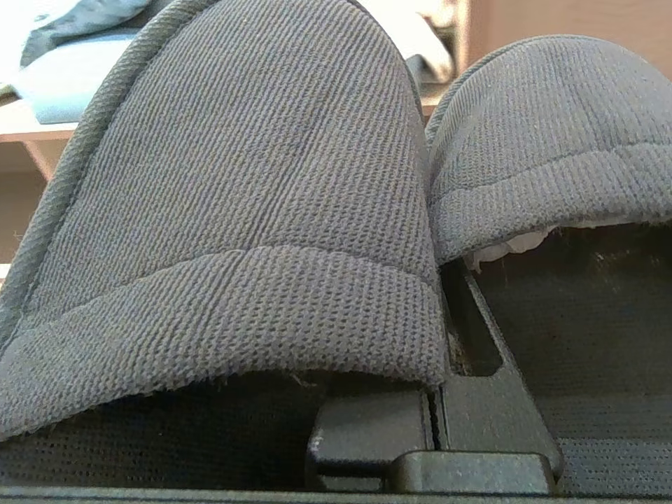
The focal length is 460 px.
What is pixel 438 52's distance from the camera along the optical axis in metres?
0.730

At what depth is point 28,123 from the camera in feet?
2.945

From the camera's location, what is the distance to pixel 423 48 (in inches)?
28.34

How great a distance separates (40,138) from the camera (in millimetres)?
883

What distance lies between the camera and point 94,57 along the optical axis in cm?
84.0

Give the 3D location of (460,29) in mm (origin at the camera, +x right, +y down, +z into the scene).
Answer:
(195, -349, 699)

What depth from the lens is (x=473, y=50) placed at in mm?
678

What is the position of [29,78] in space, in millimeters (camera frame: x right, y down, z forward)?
(-538, -306, 848)

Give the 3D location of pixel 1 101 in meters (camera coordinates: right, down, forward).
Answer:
(-0.670, -0.302, 0.973)

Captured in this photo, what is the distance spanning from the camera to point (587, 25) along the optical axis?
108.2cm

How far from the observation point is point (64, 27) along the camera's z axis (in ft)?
2.954

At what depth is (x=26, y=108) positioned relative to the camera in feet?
3.068
